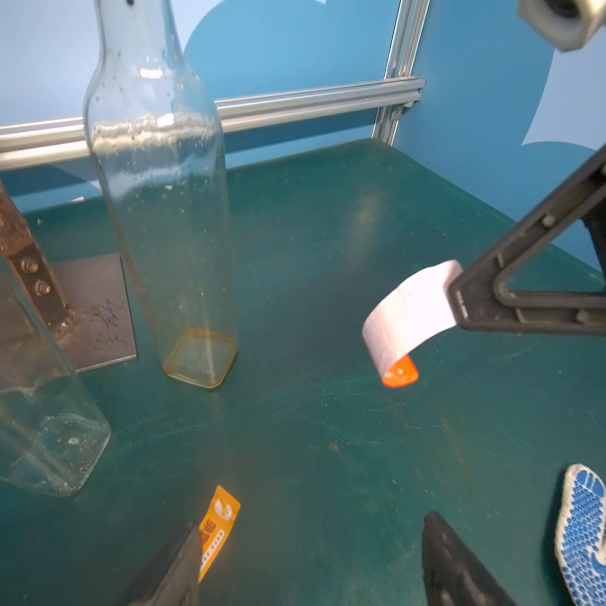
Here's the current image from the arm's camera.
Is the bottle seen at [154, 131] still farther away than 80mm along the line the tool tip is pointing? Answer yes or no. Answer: Yes.
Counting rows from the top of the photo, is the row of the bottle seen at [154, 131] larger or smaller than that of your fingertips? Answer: The row number is smaller for the bottle seen at [154, 131].
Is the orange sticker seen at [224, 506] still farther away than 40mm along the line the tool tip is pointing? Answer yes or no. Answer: Yes.
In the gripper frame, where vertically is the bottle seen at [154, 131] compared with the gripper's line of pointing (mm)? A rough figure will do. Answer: In the gripper's frame, the bottle seen at [154, 131] sits relative to its pointing line, up or down, at 93mm up.
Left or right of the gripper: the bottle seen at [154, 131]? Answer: Horizontally, the bottle seen at [154, 131] is offset from the gripper to the left.
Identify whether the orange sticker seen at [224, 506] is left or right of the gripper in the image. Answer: Aligning the TCP with the orange sticker seen at [224, 506] requires a shift to the left.
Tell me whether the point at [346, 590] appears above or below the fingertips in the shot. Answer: The point at [346, 590] appears below the fingertips in the shot.
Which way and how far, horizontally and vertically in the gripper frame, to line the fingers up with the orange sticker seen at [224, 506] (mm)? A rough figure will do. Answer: To line the gripper up with the orange sticker seen at [224, 506] in its own frame, it should move 58mm left and 115mm down.
